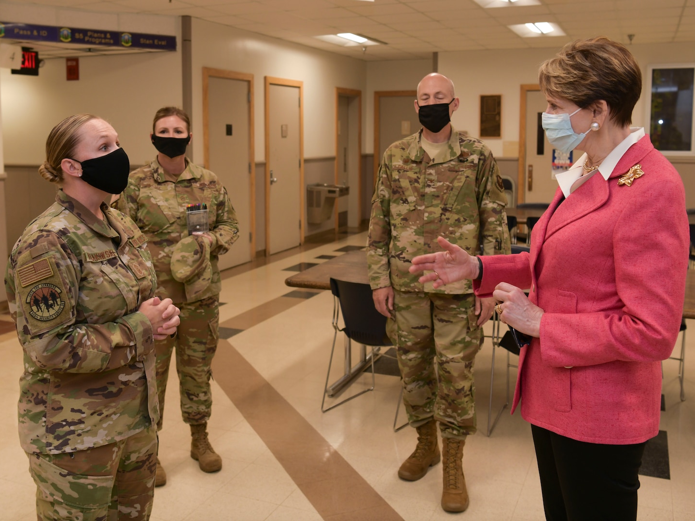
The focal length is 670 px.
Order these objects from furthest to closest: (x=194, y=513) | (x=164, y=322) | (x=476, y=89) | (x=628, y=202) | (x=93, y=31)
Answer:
1. (x=476, y=89)
2. (x=93, y=31)
3. (x=194, y=513)
4. (x=164, y=322)
5. (x=628, y=202)

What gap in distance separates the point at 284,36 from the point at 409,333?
6738 millimetres

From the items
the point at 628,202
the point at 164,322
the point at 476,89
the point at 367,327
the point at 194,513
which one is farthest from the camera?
the point at 476,89

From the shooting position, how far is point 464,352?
2.84m

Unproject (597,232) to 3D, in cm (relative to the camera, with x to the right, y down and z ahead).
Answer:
(55, -6, 146)

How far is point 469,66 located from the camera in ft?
33.1

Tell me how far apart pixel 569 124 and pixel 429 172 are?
1.36m

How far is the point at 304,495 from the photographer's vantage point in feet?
9.70

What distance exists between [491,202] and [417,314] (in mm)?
575

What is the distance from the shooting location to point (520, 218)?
672 centimetres

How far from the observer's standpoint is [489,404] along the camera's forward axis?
3.86 metres

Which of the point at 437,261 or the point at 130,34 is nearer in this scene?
the point at 437,261

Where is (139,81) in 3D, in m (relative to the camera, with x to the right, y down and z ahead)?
(-2.33, -2.01, 7.51)

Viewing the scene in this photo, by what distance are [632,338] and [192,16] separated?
6.79 m

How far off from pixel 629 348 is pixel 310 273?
2.78 m

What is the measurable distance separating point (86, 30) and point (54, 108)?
6.27 ft

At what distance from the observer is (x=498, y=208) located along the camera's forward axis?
9.41 ft

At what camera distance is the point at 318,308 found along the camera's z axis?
6.29m

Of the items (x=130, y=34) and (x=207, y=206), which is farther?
(x=130, y=34)

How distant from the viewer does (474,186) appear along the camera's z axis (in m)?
2.86

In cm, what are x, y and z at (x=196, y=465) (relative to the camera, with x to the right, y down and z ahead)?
(-73, 99, 325)

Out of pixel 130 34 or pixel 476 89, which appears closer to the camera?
pixel 130 34

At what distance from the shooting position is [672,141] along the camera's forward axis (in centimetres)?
939
